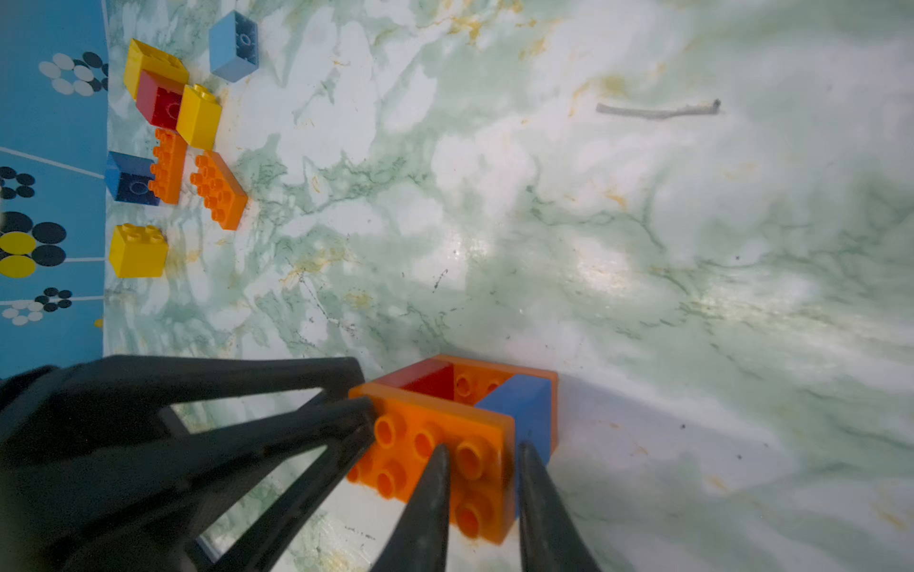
<question>Give the sideways, vertical and forward/back distances from the fingertips to the blue plastic brick at (233, 34). Give it in inches. Use a full sentence.</question>
<answer>In the tool frame, the blue plastic brick at (233, 34) is offset from the fingertips by 7.0in to the left, 5.2in up and 8.3in forward.</answer>
